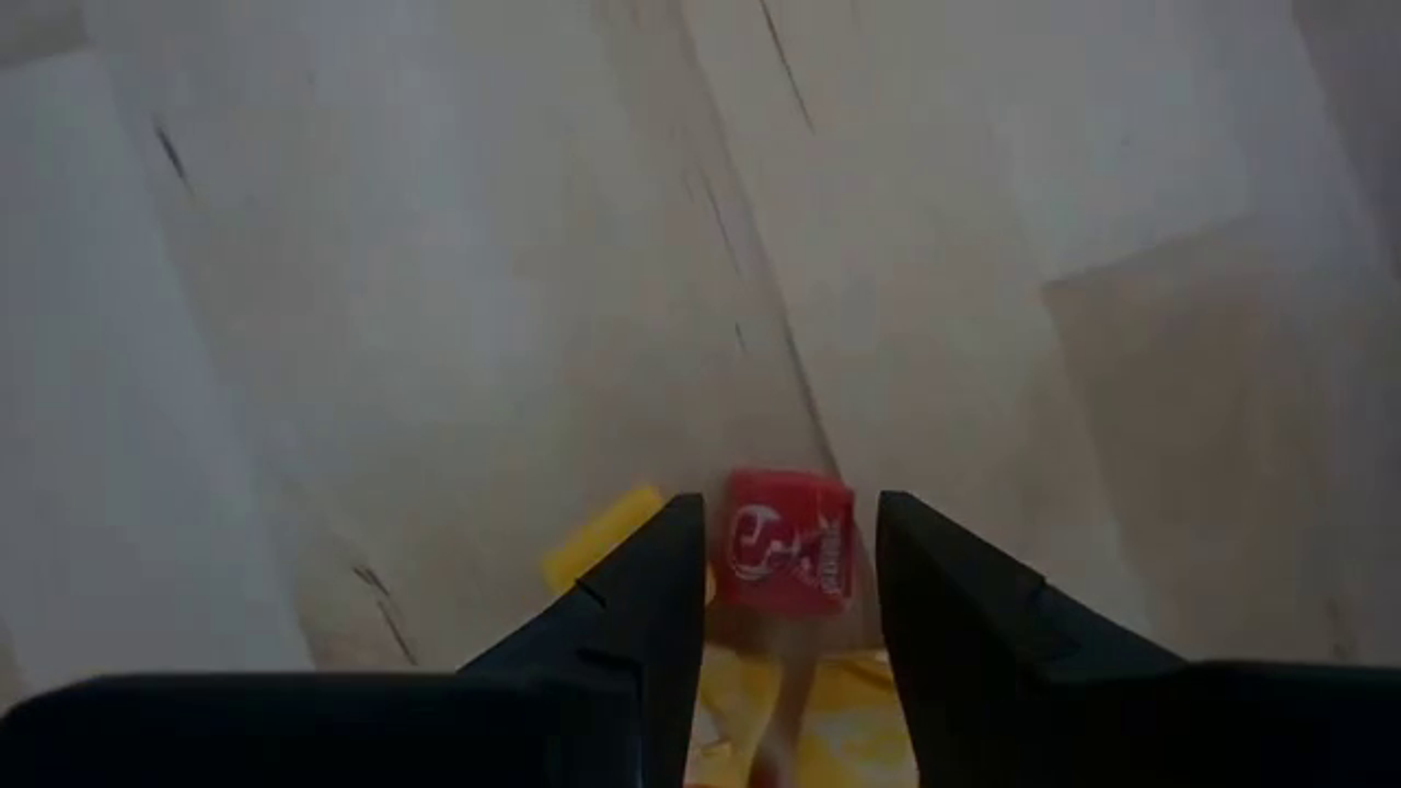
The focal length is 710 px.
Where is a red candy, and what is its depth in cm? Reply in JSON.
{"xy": [784, 561], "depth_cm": 11.1}
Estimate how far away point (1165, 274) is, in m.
0.13
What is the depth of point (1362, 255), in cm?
13.0
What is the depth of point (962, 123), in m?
0.12
